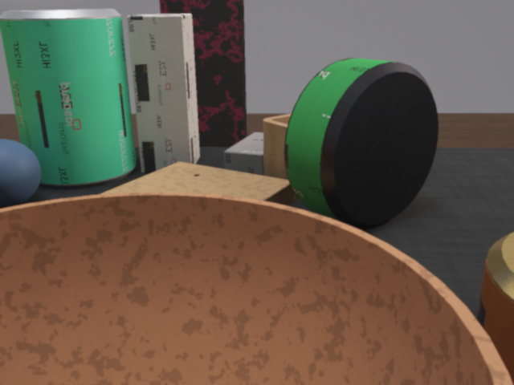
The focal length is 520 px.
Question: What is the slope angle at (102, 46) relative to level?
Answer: 90°

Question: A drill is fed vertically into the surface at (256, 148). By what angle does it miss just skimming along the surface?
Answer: 90°

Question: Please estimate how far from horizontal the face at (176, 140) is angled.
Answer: 90°

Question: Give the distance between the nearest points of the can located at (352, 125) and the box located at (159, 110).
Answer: 11.2 centimetres

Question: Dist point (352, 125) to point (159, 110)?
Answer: 16.1 centimetres

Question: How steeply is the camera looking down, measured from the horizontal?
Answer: 20°

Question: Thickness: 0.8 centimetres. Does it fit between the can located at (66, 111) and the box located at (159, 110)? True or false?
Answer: false

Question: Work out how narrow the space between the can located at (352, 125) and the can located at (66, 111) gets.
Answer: 13.2 centimetres

